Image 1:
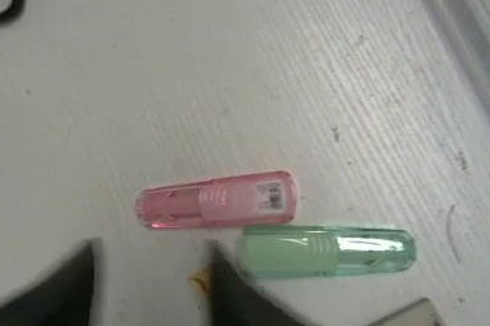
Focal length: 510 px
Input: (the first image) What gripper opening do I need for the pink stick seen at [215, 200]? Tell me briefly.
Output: Approximately 2.6 centimeters.
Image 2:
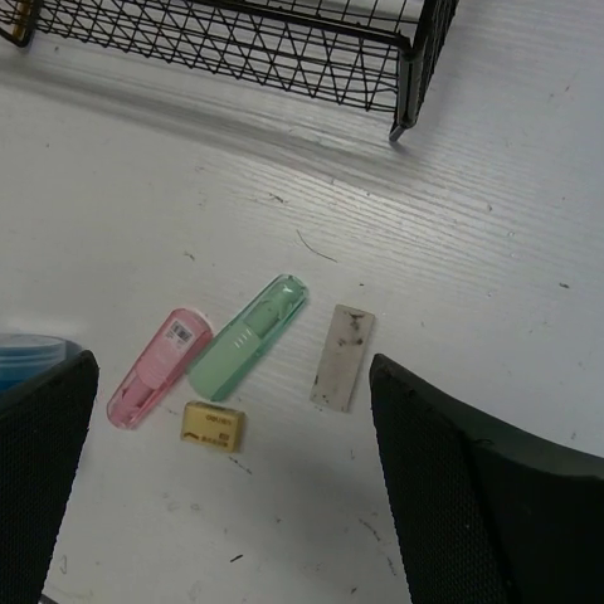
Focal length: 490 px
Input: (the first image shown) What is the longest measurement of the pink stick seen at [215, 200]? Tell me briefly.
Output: around 8.5 centimeters
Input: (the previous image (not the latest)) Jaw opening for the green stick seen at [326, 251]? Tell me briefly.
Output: About 2.4 centimeters.
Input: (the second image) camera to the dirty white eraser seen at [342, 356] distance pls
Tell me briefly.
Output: The dirty white eraser seen at [342, 356] sits about 26.7 centimeters away.
